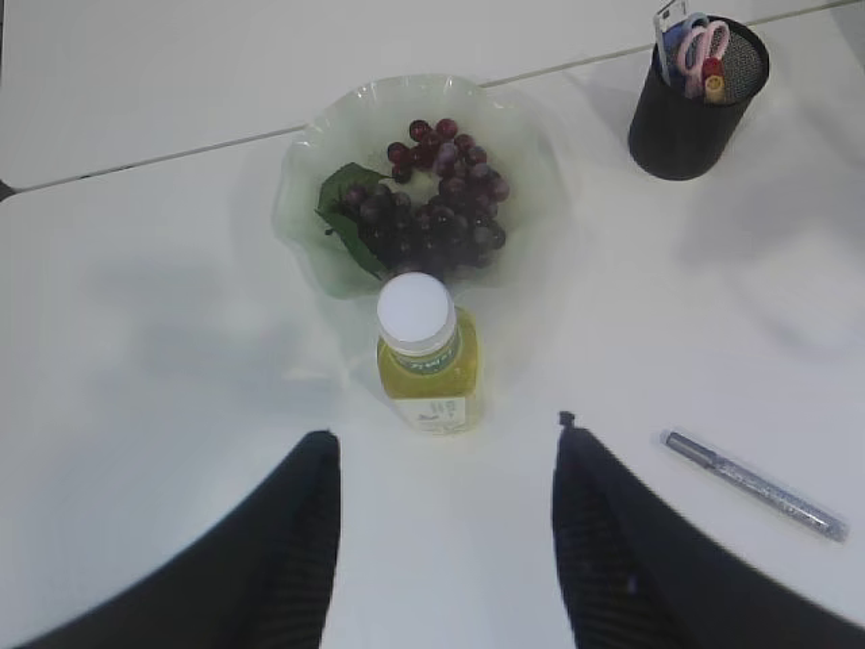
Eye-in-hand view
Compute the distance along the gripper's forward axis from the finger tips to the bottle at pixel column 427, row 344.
The approach depth from the fingertips to the bottle at pixel column 427, row 344 is about 8.0 inches.
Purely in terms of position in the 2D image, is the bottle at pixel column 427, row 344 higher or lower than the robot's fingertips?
The bottle at pixel column 427, row 344 is higher in the 2D image.
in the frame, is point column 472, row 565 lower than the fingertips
Yes.
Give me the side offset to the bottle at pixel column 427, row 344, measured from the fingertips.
The lateral move that lines the hand up with the bottle at pixel column 427, row 344 is 0.3 inches to the left.
